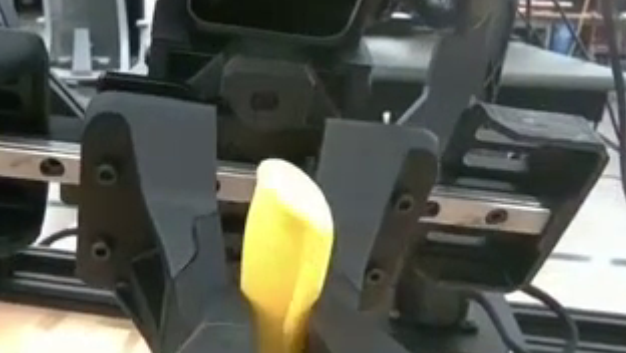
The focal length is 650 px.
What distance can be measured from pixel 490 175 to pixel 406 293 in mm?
311

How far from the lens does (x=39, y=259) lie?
1.784ft

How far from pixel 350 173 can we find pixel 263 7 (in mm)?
48

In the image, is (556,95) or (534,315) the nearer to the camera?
(534,315)

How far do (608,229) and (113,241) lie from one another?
3.165 metres

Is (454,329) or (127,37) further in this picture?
(127,37)

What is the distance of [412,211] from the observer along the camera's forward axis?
16.1 centimetres

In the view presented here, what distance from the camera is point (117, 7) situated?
3268mm

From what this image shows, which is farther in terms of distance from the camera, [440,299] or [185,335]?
[440,299]

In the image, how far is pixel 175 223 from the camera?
13.3cm

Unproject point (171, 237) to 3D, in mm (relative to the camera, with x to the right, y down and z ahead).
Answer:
(-29, 12, 130)

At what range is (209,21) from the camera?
0.163 metres

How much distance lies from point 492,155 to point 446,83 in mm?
276

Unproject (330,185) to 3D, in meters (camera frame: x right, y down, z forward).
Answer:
(0.003, 0.002, 0.148)

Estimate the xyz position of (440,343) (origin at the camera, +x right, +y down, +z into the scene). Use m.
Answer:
(0.089, 0.119, 0.477)

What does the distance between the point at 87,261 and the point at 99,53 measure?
3444 mm

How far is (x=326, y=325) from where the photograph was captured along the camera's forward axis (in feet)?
0.294

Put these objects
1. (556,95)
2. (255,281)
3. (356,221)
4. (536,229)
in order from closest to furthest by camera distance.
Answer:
(255,281) < (356,221) < (536,229) < (556,95)

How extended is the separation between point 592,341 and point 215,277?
467 mm

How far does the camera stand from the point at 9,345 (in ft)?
1.475

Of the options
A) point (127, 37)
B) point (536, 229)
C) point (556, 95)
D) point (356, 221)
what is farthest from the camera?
point (127, 37)

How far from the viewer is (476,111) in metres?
0.178

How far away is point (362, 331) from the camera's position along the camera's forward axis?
0.288 feet
